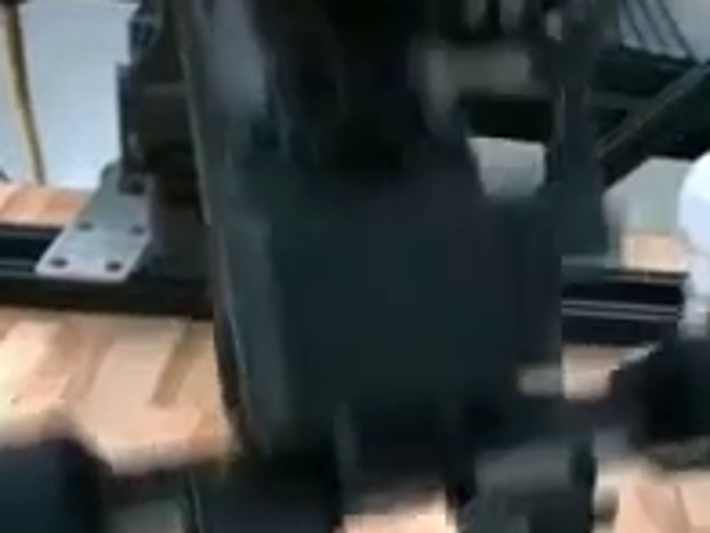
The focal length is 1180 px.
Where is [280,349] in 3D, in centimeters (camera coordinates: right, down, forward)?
(-1.0, 1.3, 18.2)

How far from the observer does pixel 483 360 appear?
0.18 metres

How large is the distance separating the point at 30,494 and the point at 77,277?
48.9cm

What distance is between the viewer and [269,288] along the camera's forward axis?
18.2cm

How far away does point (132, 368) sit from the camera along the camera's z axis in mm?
642

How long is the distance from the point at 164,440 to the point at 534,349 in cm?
42.6

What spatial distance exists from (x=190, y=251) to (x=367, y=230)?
1.714 feet

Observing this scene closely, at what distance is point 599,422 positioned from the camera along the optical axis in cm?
23.2

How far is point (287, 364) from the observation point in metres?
0.18

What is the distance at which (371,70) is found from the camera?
7.85 inches

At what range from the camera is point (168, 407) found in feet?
2.00

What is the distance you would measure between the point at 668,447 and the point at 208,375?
0.43m

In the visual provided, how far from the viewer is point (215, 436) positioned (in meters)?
0.59

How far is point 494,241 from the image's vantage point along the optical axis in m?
0.18

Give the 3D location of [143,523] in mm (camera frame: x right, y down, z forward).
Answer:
(-38, 48, 225)

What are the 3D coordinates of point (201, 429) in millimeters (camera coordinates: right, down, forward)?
(-72, 80, 589)
